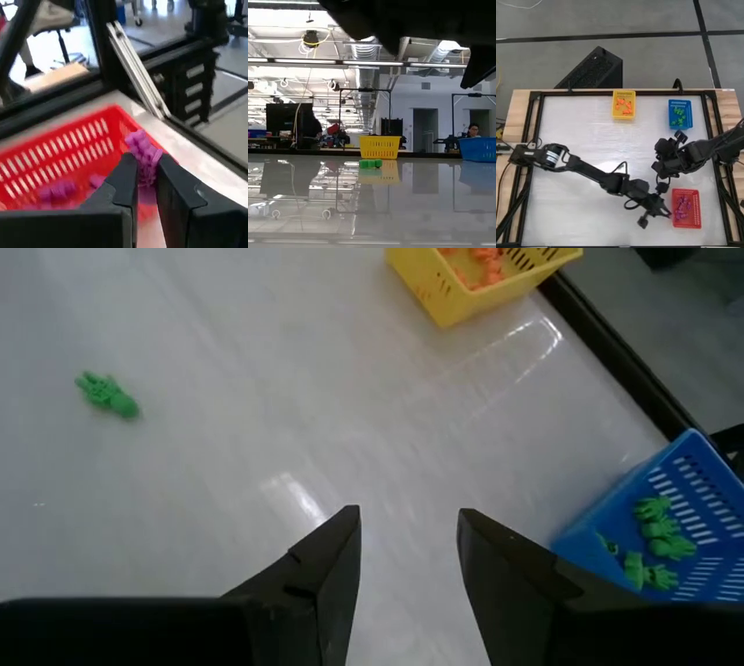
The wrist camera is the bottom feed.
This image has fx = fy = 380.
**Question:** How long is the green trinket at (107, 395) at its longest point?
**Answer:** 3.7 cm.

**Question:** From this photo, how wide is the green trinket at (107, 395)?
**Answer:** 1.9 cm.

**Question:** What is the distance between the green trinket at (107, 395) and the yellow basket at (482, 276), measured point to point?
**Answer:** 32.9 cm.

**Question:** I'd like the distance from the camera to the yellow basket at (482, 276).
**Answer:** 36.2 cm.

